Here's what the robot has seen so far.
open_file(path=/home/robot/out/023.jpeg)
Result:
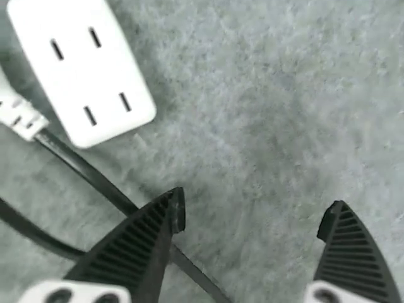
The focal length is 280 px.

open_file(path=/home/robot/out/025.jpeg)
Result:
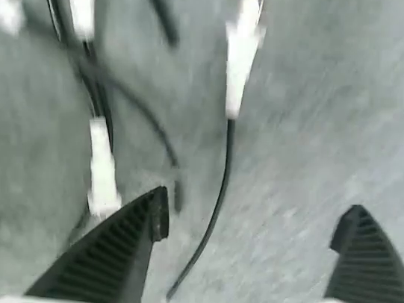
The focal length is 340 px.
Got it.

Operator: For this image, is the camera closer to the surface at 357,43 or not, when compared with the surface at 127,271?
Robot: no
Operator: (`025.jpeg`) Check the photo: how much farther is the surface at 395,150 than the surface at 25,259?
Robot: about 0.043 metres
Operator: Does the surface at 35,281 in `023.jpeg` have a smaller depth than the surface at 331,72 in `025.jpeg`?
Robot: yes
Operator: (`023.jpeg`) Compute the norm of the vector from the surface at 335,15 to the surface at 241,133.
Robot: about 0.081 metres
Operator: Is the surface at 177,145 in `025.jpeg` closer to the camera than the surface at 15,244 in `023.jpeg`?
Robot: no
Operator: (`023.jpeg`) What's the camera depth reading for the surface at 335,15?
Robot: about 0.150 metres
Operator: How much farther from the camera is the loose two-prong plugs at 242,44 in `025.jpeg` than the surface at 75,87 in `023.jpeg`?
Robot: 0.070 metres
